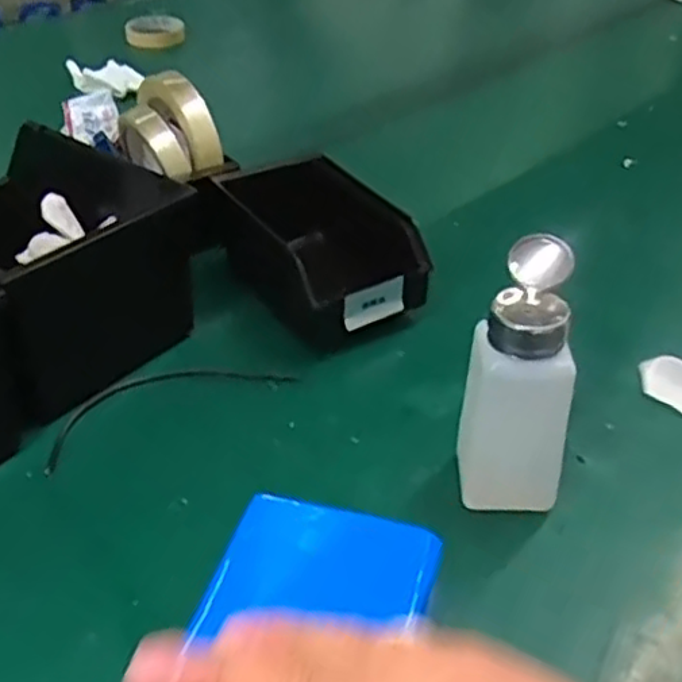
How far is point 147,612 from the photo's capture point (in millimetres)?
422

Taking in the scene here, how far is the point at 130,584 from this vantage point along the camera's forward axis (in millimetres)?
437

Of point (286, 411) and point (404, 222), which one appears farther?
point (404, 222)

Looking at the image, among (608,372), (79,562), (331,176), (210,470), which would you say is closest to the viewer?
(79,562)

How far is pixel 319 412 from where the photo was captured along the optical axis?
536 mm

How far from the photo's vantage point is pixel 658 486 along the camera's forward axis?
0.50 metres

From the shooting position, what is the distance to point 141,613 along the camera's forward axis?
42.1 cm

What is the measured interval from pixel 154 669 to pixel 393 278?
38.7 centimetres

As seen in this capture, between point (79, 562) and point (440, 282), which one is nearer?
point (79, 562)

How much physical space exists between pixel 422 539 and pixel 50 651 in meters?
0.23

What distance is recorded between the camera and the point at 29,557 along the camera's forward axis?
44.6 cm

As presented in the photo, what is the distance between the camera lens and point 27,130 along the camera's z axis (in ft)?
2.03

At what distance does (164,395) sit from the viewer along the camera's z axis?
547 mm

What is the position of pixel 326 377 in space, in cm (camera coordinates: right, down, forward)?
(-1.0, 2.5, 56.5)

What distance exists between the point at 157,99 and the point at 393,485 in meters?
0.37

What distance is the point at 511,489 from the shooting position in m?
0.47

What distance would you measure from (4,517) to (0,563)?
0.03 meters

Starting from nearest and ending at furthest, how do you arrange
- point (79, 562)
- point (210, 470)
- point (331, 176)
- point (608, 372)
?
point (79, 562) < point (210, 470) < point (608, 372) < point (331, 176)

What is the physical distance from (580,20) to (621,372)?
82.3cm

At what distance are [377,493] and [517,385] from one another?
11.1 cm

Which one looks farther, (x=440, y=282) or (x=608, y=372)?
(x=440, y=282)

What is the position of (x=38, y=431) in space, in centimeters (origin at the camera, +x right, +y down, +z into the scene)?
(-19.3, 5.8, 51.9)

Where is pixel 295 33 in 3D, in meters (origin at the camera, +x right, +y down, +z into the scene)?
(-0.075, -0.498, 1.337)
